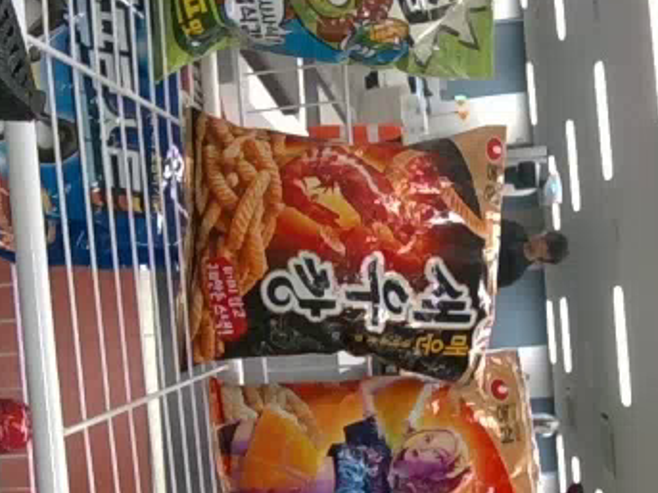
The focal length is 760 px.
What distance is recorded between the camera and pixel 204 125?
1.613 feet

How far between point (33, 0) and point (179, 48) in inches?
3.95

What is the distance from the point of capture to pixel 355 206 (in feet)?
1.509

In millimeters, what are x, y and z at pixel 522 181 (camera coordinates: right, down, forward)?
(918, -305, 3608)

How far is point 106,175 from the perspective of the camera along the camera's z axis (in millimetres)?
495

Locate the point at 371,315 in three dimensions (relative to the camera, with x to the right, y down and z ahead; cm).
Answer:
(2.6, 4.2, 45.6)

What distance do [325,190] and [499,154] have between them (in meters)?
0.114

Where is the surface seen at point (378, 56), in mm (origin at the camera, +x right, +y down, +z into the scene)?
(32, -121, 494)

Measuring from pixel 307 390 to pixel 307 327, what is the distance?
62 millimetres

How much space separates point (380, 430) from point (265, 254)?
0.138 metres

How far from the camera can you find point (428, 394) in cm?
49.0

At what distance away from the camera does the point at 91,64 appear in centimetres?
50.4

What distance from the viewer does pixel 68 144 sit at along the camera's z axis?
0.496 meters

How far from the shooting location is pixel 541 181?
11.809 feet

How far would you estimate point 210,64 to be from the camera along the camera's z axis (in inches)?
21.78

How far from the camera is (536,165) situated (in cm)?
356.2

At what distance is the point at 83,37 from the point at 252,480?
0.308m

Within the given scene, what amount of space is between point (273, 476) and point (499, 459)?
147 mm
